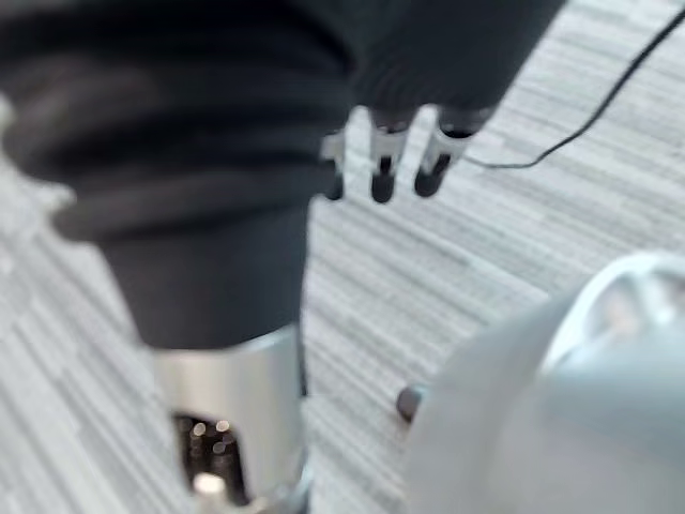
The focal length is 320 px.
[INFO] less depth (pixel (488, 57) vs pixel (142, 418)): pixel (488, 57)
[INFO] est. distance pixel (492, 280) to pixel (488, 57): 0.519 m
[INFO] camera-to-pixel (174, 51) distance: 0.035 m
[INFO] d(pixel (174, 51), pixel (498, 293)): 0.564 m
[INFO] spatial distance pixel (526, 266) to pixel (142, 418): 0.759 m
